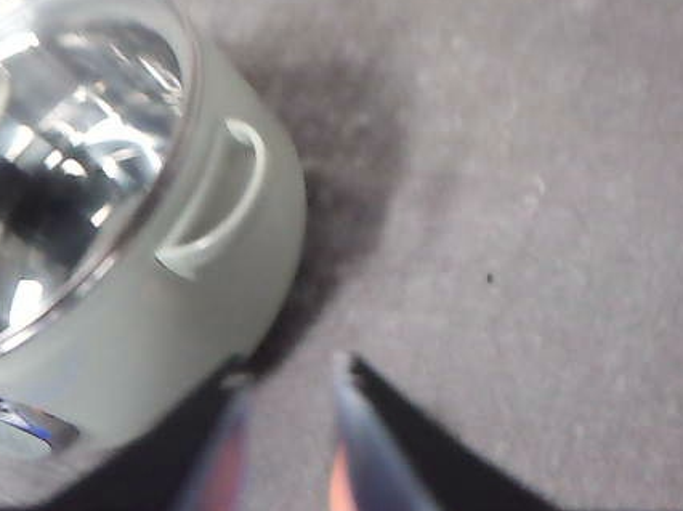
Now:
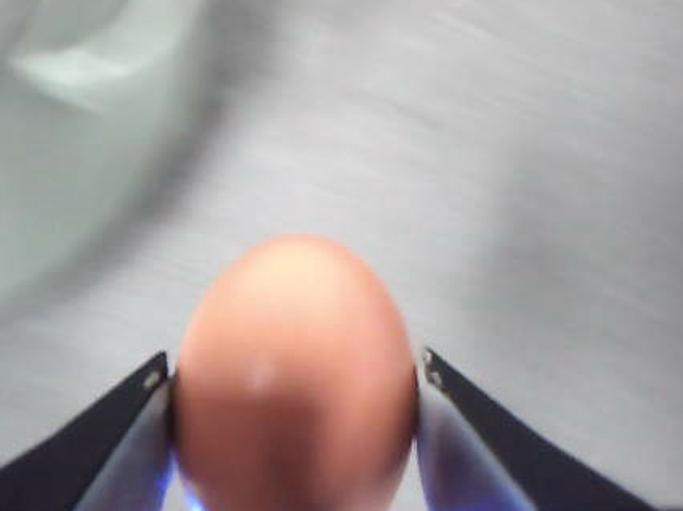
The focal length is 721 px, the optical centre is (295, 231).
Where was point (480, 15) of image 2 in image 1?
[527, 186]
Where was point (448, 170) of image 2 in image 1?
[500, 321]
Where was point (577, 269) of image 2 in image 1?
[624, 412]
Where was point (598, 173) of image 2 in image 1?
[641, 320]
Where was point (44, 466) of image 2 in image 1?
on the gripper
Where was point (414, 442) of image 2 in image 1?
on the gripper
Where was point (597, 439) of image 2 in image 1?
out of view
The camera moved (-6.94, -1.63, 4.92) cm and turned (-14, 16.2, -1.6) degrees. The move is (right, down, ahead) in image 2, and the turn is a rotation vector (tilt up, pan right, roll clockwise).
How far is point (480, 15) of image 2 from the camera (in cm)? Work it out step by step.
Match in image 1: (527, 186)
Lens distortion: small
Without the rotation = (527, 186) rotated by (14, -16.2, 1.6) degrees = (324, 12)
Shift in x = 324 - 480 = -156 px
Pixels from centre = 324 - 295 = 29 px
Depth = (focal length * move right - pixels from centre * move ahead) / shift = (721 * (-6.94) - 29 * 4.92) / (-156) = (-5003.74 - 142.68) / (-156) = -5146.42 / (-156) = 33.0 cm
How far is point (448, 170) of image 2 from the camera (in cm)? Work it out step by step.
Match in image 1: (500, 321)
Lens distortion: small
Without the rotation = (500, 321) rotated by (14, -16.2, 1.6) degrees = (290, 145)
Shift in x = 290 - 448 = -158 px
Pixels from centre = 290 - 295 = -5 px
Depth = (focal length * move right - pixels from centre * move ahead) / shift = (721 * (-6.94) - (-5) * 4.92) / (-158) = (-5003.74 - (-24.6)) / (-158) = -4979.14 / (-158) = 31.5 cm
